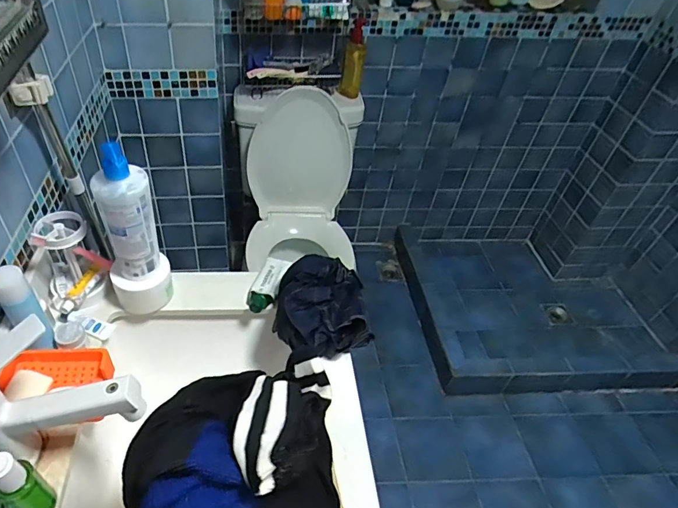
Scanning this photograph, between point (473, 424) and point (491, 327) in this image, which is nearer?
point (473, 424)

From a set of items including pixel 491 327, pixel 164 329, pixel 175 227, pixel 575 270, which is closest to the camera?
pixel 164 329

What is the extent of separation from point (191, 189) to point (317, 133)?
1.450 ft

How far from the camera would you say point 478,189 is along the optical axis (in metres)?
2.02

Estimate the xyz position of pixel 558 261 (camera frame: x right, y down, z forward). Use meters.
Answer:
(0.905, 0.033, 2.085)

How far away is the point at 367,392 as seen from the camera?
1512 millimetres

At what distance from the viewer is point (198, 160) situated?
1.21m

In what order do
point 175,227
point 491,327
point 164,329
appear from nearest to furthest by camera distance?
point 164,329 → point 175,227 → point 491,327

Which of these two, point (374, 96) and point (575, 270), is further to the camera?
point (575, 270)

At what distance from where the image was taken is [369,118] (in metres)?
1.71

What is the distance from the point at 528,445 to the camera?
1.51 meters

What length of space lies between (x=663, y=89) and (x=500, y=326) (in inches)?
36.08

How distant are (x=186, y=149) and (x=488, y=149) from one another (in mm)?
1198

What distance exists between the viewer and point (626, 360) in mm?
1703

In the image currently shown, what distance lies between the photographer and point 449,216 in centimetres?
207.8

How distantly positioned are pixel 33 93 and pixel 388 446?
4.297 feet

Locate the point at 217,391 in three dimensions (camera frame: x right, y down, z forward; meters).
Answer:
(-0.118, 0.132, 0.420)

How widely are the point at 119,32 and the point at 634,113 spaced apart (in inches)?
63.47

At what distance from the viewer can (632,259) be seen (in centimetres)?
198.7

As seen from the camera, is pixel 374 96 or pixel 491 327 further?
pixel 491 327

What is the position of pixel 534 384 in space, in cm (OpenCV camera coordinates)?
(63.3, 43.7, 162.0)

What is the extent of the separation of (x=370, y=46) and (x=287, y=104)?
0.37 meters

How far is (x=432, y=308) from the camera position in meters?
1.75
